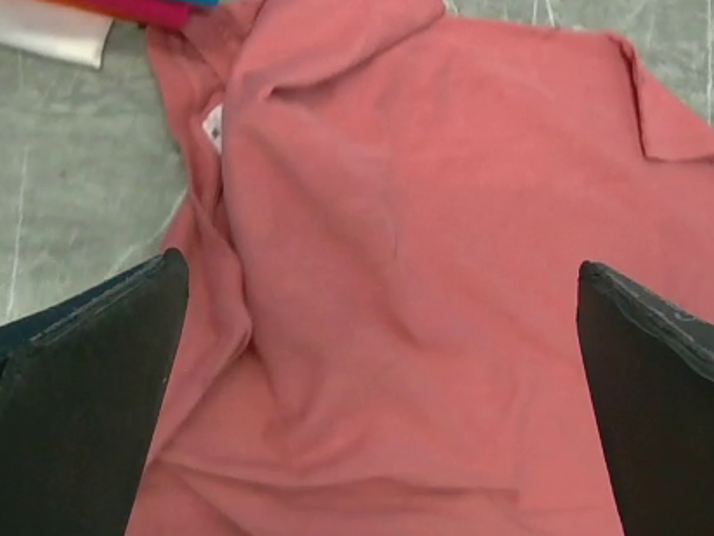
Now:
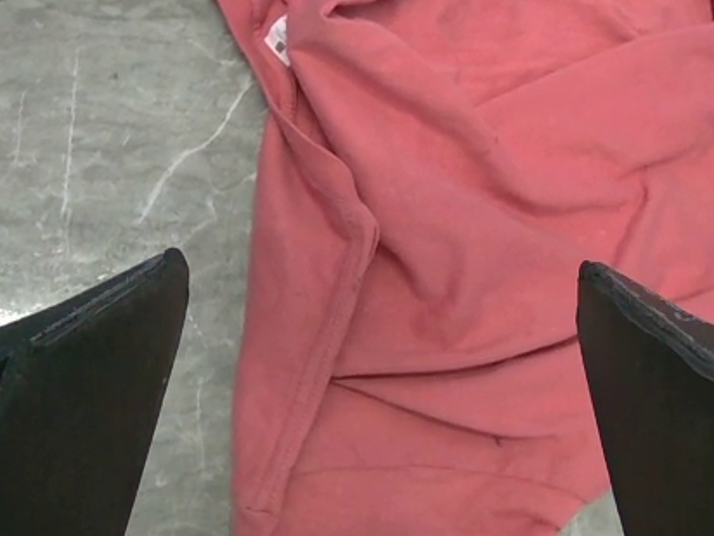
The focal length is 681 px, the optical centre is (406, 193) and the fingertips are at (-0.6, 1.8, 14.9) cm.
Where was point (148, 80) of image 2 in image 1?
[95, 177]
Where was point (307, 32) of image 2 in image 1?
[242, 115]
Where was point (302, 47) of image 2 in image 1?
[234, 130]
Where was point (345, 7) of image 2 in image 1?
[284, 90]
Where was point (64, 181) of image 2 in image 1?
[11, 281]
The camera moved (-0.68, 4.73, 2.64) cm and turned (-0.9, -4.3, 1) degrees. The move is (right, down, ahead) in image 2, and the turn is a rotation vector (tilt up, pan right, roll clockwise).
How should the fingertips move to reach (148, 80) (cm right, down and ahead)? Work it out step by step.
Same point in image 1: (95, 177)
Lens distortion: small
Without the rotation = (95, 177) rotated by (0.9, 4.3, -1) degrees = (154, 172)
Shift in y = 172 - 80 = 92 px
Pixels from centre = 172 - 193 = -21 px
Depth = (focal length * move down - pixels from centre * move ahead) / shift = (681 * 4.73 - (-21) * 2.64) / 92 = (3221.13 - (-55.44)) / 92 = 3276.57 / 92 = 35.6 cm
Right of the camera = (x - centre x) * depth / focal length = (148 - 406) * 35.6 / 681 = -13.5 cm
Down from the camera = (y - centre y) * depth / focal length = (80 - 193) * 35.6 / 681 = -5.9 cm
From the fingertips = (right, down, depth) - fingertips = (-13.5, -5.9, 35.6) - (-0.6, 1.8, 14.9) = (-12.9, -7.7, 20.7) cm
Between the fingers? no
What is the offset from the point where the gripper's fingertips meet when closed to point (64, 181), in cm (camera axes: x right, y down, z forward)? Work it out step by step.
Same point in image 1: (11, 281)
Lens distortion: small
Without the rotation = (11, 281) rotated by (0.9, 4.3, -1) degrees = (79, 273)
Shift in y = 273 - 181 = 92 px
Pixels from centre = 273 - 193 = 80 px
Depth = (focal length * move down - pixels from centre * move ahead) / shift = (681 * 4.73 - 80 * 2.64) / 92 = (3221.13 - 211.2) / 92 = 3009.93 / 92 = 32.7 cm
Right of the camera ~ -16.6 cm
Down from the camera ~ -0.6 cm
From the fingertips = (right, down, depth) - fingertips = (-16.6, -0.6, 32.7) - (-0.6, 1.8, 14.9) = (-16.0, -2.4, 17.8) cm
Between the fingers? no
